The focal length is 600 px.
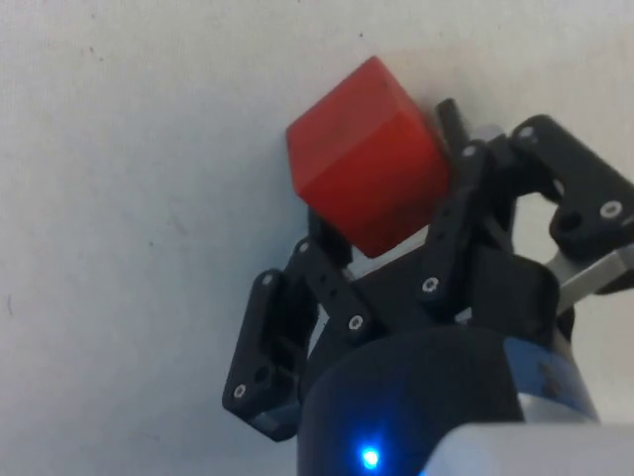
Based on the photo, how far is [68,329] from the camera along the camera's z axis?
317mm

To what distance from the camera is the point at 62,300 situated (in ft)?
0.998

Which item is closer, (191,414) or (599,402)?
(191,414)

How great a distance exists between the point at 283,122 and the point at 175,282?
0.338 feet

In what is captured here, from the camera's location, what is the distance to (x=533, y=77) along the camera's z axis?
0.838ft

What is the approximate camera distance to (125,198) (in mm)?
270

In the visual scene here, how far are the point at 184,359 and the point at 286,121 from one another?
0.517 ft

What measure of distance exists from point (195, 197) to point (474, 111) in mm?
129

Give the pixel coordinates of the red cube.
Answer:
(367,153)

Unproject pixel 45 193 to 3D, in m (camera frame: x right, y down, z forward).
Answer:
(-0.119, -0.024, 0.265)

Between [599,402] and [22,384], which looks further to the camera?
[599,402]

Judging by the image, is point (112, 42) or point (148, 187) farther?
point (148, 187)

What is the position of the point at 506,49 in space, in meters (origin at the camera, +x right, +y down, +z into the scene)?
(0.076, -0.081, 0.246)

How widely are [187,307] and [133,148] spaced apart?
96 millimetres

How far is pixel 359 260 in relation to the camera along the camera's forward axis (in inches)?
12.45

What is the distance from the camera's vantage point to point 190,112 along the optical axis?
0.814ft

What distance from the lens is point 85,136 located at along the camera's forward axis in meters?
0.250

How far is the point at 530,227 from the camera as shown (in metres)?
0.307
